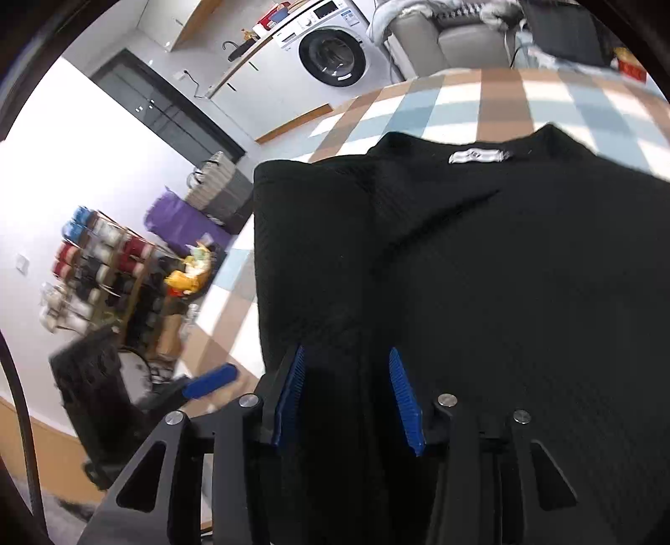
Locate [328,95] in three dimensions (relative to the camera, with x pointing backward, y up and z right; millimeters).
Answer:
(-1573, 1520, -134)

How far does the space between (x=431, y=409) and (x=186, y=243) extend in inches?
65.37

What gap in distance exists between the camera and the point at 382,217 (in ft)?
0.607

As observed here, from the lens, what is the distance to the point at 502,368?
0.382 ft

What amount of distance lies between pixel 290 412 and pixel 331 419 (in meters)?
0.034

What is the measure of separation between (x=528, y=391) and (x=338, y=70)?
77.08 inches

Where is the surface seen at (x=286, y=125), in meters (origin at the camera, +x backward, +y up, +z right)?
(-2.070, 1.596, -0.581)

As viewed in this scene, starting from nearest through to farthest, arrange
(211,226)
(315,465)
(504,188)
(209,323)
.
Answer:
(315,465)
(504,188)
(209,323)
(211,226)

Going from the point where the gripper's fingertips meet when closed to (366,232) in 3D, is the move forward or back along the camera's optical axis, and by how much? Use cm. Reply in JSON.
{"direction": "forward", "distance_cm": 3.6}

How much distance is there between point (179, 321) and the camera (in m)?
1.256

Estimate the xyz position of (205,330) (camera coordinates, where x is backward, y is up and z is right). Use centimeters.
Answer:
(-28.9, -5.1, -17.8)

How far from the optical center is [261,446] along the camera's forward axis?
0.059m

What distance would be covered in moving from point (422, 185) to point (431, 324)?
11.8 cm

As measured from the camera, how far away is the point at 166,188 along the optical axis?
1512 mm

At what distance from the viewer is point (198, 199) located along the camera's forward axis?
1277 mm

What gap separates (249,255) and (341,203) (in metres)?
0.189

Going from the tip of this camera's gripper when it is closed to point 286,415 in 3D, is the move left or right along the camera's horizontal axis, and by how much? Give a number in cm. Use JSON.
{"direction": "left", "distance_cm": 2.0}

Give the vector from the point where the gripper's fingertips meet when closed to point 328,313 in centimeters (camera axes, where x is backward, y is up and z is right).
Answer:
(-0.4, 2.5, -1.0)

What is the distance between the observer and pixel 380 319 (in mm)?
152

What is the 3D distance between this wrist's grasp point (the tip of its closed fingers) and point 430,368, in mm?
47

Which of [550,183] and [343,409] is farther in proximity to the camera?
[550,183]

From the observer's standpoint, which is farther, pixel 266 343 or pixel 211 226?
pixel 211 226

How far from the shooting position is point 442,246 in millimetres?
166

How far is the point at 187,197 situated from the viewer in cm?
128.0

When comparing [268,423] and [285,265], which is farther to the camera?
[285,265]

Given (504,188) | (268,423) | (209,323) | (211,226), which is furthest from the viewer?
(211,226)

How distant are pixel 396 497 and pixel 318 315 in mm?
109
